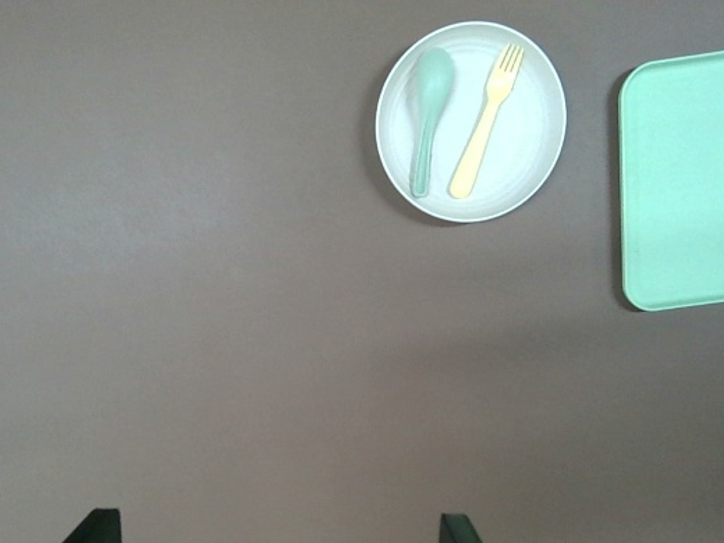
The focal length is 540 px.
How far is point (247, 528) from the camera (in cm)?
67.3
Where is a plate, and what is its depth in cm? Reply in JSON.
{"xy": [522, 153], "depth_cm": 58.7}
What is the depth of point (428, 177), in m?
0.590
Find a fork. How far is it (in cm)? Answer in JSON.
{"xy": [507, 66], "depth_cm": 56.5}
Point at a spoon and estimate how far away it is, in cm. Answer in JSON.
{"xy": [436, 73], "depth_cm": 55.3}
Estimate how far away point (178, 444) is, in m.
0.653
